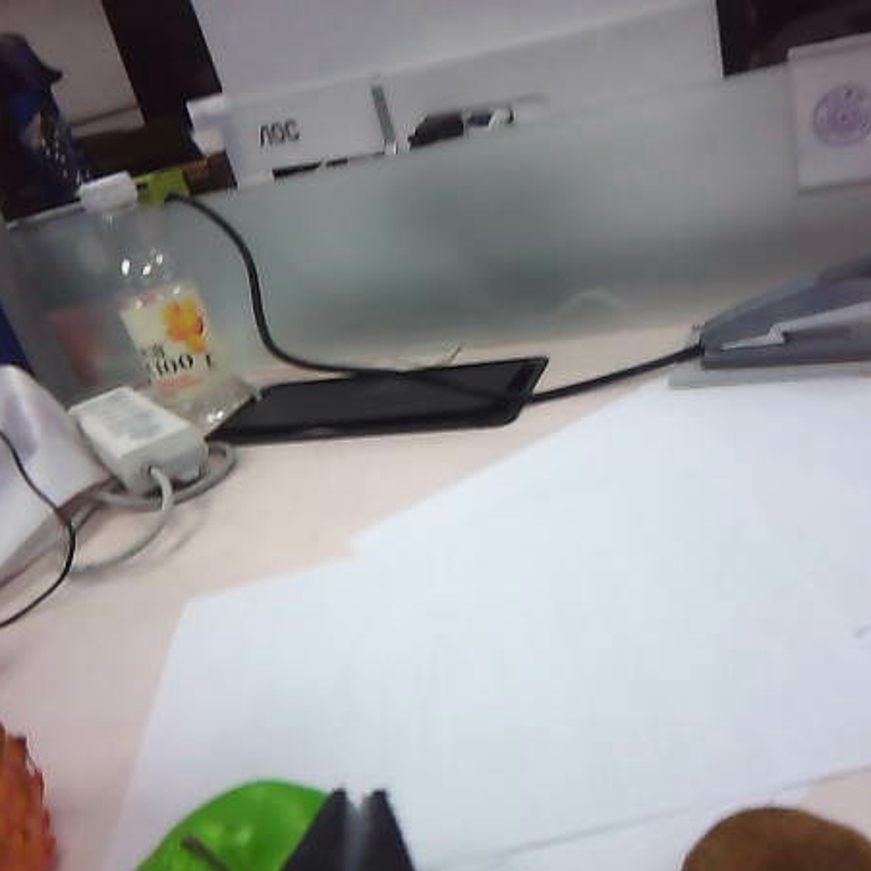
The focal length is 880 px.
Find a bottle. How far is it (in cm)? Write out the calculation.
Pixel: (163, 309)
Endpoints: (122, 319), (192, 282)
Span in the image = sqrt((192 - 122)^2 + (319 - 282)^2) = 79 px
True span ≈ 6.2 cm
Depth = focal length * true span / span in the image = 880 * 6.2 / 79 = 69.1 cm
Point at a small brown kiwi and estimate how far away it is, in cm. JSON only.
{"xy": [771, 868], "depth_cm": 21.2}
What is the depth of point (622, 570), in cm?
41.2
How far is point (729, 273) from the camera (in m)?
0.64
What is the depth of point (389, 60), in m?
0.82
